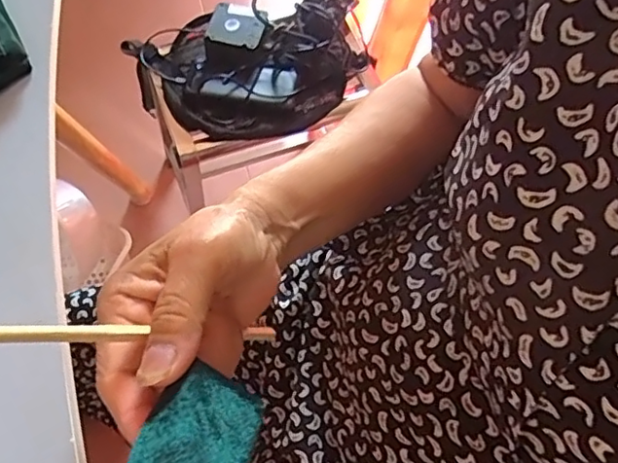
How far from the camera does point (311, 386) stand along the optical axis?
0.468m

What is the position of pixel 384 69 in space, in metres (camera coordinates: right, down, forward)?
(0.108, -0.238, 0.913)

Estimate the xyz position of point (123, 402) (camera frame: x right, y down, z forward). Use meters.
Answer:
(-0.075, 0.069, 0.235)

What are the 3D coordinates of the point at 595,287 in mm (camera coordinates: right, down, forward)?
(105, 21, 241)

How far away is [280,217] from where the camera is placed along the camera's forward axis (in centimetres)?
32.3

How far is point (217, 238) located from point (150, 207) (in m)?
0.852

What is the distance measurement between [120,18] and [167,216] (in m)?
0.571

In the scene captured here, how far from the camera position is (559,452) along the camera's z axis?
0.859ft

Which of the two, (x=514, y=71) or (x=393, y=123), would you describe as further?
(x=393, y=123)

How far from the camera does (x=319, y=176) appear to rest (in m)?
0.353

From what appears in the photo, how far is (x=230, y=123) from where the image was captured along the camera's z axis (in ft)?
2.696

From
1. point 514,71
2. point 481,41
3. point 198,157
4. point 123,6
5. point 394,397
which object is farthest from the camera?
point 123,6

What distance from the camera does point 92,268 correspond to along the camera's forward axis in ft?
3.228

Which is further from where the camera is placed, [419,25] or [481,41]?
[419,25]

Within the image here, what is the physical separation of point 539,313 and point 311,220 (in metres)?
0.132

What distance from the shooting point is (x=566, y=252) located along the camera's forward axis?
24.6 centimetres

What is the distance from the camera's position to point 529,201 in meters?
0.252

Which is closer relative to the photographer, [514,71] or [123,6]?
[514,71]

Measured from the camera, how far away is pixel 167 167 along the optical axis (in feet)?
3.663

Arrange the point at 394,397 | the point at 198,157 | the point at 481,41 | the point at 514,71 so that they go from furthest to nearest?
the point at 198,157, the point at 394,397, the point at 481,41, the point at 514,71

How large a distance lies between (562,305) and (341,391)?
229mm

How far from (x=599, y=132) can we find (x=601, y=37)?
0.034 metres

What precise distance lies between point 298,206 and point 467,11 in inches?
5.39
